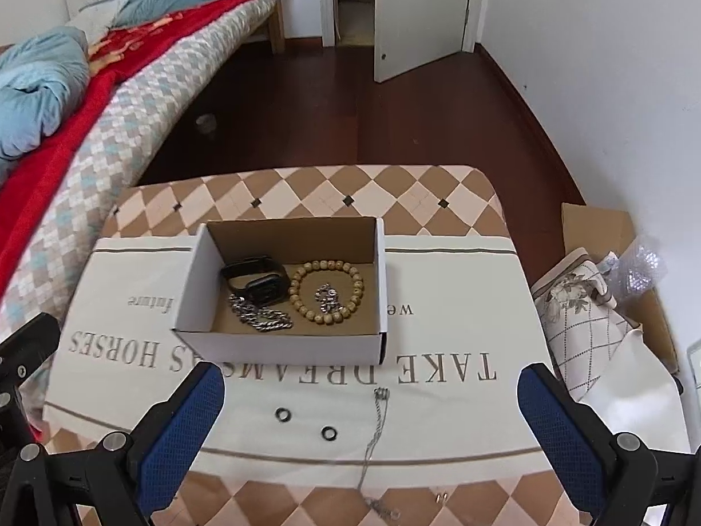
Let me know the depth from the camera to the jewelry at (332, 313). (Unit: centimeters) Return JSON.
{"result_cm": 34.6}
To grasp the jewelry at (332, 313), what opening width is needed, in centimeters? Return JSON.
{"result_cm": 7.6}
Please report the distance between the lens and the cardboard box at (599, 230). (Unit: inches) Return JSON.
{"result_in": 28.0}
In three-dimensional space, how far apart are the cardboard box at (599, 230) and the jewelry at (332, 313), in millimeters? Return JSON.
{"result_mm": 701}
